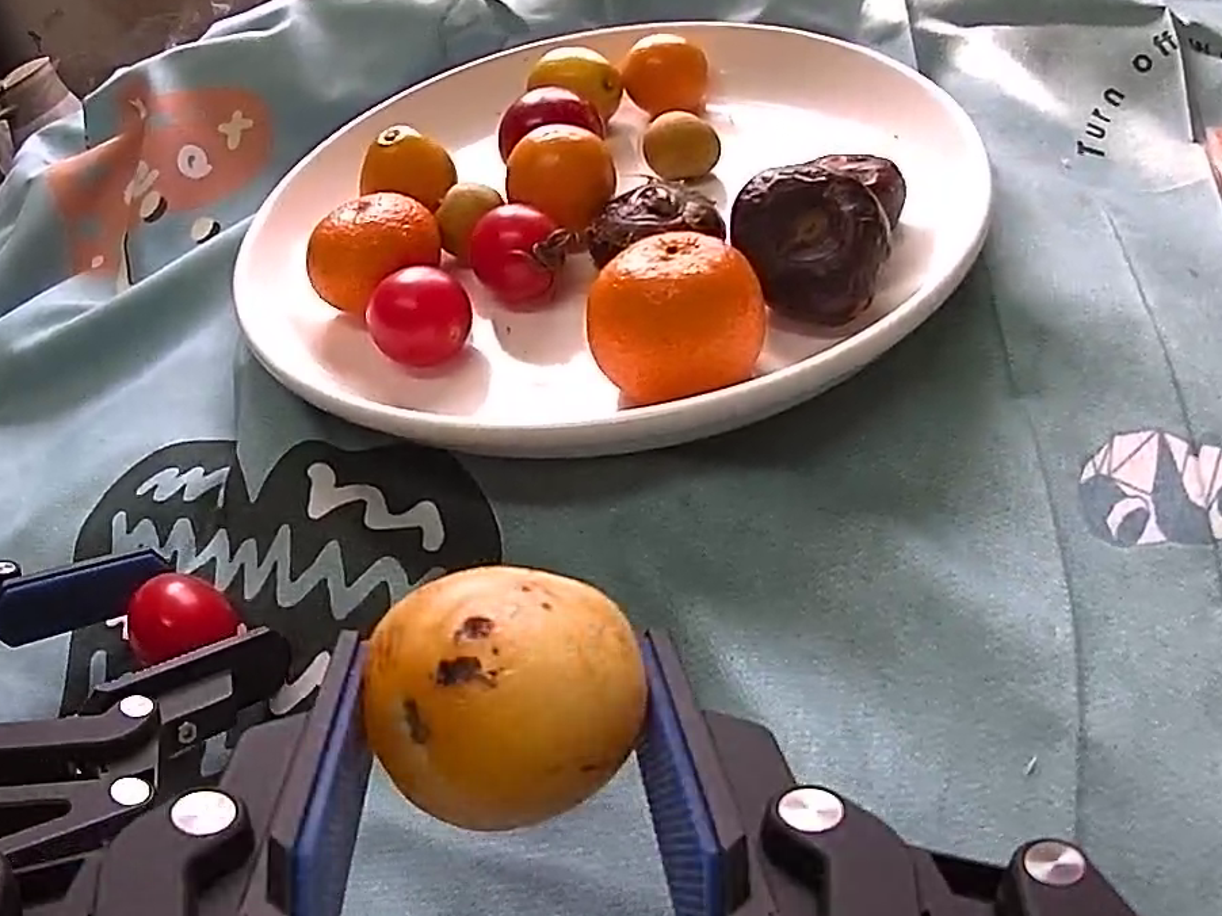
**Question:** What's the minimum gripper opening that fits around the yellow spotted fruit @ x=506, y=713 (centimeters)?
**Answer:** 3.8 centimeters or so.

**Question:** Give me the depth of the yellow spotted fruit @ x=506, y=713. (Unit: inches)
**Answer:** 3.9 inches from the camera.

